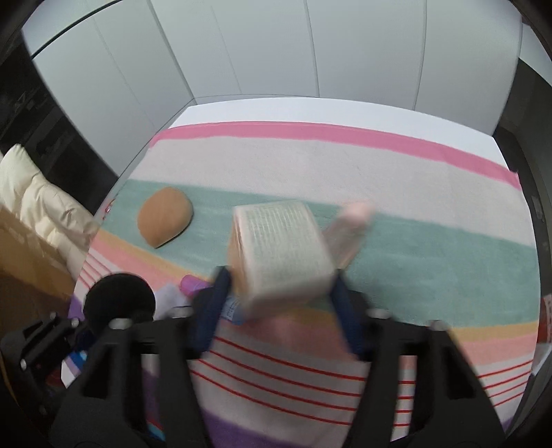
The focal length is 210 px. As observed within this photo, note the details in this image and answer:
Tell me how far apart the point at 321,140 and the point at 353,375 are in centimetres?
21.9

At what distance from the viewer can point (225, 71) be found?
973mm

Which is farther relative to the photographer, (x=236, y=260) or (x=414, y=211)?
(x=414, y=211)

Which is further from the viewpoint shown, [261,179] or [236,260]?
[261,179]

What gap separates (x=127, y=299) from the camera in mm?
97

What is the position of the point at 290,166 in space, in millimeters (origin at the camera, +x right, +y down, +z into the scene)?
(14, -50, 205)

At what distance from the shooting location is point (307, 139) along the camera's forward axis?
0.729 ft

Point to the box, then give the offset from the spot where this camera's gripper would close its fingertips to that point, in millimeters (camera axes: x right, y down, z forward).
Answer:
(281, 255), offset (1, -18, -28)

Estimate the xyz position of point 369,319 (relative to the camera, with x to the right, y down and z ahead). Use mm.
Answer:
(37, 41, 72)

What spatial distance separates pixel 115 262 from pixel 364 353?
0.25m

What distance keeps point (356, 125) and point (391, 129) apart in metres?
0.04

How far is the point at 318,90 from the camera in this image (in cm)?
88.9

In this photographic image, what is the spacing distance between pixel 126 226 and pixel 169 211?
0.275 feet

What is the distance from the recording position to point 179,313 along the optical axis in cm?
7.6

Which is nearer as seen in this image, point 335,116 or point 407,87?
point 335,116

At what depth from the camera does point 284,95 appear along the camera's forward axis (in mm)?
997

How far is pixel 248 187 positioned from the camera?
202 millimetres

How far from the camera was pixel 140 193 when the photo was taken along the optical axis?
0.24m
